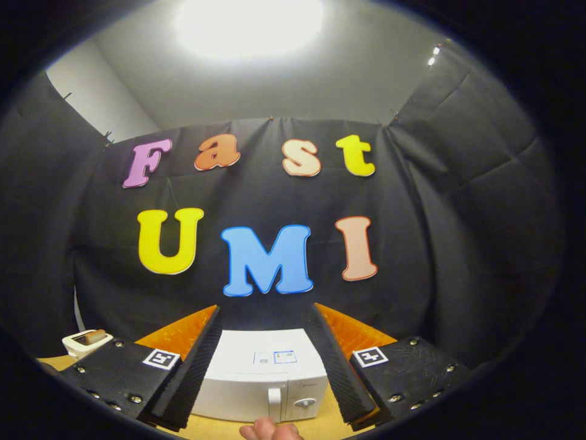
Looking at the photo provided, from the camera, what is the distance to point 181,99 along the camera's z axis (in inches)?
57.94

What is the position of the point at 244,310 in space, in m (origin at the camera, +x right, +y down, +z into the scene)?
(-0.168, 0.373, 0.638)

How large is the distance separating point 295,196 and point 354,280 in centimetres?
44.7

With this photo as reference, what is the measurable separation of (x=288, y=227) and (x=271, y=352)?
1.670 ft

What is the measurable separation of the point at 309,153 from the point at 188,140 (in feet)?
2.062

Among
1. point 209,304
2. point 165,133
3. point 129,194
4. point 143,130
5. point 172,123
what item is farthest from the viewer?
point 172,123

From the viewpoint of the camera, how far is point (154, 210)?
0.715 meters

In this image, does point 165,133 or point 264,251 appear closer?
point 264,251

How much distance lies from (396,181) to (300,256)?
0.608m

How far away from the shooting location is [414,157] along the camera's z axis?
2.645ft

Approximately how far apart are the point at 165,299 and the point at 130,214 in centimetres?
47.1

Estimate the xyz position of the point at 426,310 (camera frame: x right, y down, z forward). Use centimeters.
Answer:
(56.5, 40.5, 60.1)

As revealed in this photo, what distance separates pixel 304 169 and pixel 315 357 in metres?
0.786

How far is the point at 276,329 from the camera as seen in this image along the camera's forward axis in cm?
62.5

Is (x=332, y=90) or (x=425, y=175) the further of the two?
(x=332, y=90)

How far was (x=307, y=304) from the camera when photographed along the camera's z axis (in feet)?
2.186

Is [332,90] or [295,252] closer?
[295,252]

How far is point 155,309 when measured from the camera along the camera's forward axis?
58.1cm

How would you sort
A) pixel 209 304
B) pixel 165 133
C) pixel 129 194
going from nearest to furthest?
1. pixel 209 304
2. pixel 129 194
3. pixel 165 133

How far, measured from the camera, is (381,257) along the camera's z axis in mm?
739

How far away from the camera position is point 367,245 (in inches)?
29.84

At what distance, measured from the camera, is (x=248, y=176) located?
81.2 cm

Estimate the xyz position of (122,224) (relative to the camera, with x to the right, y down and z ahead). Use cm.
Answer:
(-76.8, 1.4, 66.5)
